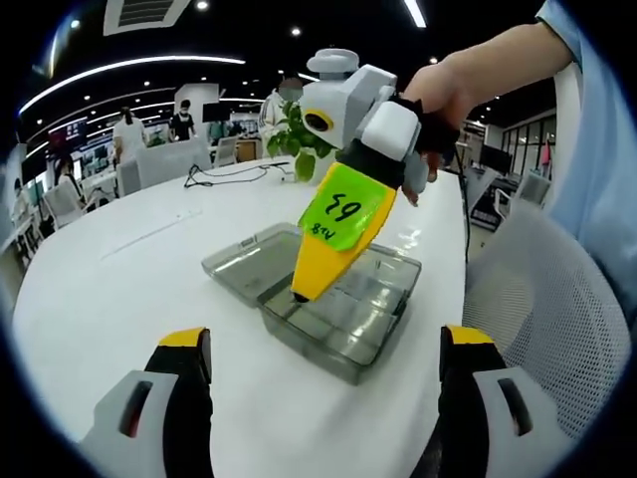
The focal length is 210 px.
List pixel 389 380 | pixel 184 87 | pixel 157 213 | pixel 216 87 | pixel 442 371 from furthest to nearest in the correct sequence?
pixel 216 87 > pixel 184 87 > pixel 157 213 > pixel 389 380 > pixel 442 371

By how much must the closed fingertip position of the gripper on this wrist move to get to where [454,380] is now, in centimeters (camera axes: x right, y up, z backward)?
(4.9, 0.1, 5.9)

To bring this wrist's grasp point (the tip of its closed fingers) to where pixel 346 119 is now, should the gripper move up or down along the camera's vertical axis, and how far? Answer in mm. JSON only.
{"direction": "up", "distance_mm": 146}

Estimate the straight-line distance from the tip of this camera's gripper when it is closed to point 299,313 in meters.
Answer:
0.114

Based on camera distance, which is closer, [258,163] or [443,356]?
[443,356]

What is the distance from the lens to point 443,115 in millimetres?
123

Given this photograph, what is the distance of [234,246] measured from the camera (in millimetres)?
278

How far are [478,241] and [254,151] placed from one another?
4.264m

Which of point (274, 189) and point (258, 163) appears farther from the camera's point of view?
point (258, 163)

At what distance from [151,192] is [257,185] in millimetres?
490

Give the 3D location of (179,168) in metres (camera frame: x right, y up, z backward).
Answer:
(-0.771, 0.370, -0.886)

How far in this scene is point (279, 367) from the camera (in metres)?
0.161

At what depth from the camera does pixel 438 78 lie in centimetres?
10.8

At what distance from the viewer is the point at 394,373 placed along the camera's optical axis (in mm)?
158

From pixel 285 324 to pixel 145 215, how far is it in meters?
0.572

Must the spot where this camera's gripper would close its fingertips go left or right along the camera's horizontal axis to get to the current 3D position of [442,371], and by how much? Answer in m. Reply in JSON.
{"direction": "right", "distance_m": 0.051}

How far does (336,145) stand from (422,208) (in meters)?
0.479

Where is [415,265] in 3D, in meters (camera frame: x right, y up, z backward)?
(0.111, -0.033, -0.236)

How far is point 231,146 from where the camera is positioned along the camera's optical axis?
254.5 cm

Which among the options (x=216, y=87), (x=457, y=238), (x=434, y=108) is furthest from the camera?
(x=216, y=87)

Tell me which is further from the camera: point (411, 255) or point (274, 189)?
point (274, 189)

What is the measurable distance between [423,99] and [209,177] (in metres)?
0.907

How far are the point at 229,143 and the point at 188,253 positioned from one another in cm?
275.4

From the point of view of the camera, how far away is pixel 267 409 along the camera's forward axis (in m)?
0.122

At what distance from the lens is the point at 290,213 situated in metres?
0.472

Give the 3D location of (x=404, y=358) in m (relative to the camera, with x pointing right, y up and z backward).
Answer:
(0.080, -0.119, -0.173)

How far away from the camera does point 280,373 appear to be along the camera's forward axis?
15.6 cm
